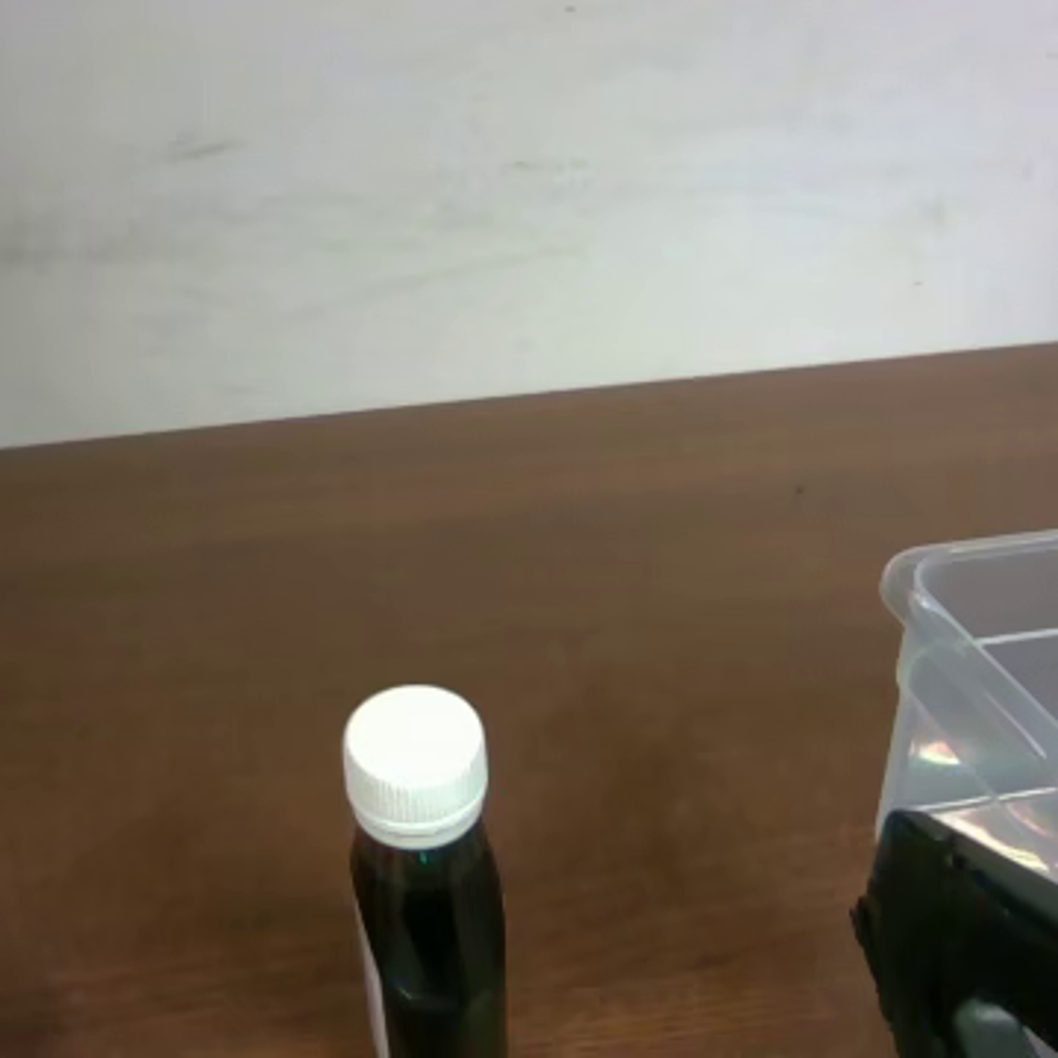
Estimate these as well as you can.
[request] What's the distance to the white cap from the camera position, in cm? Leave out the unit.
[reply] 20.0
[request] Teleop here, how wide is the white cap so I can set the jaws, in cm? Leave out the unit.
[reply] 2.9
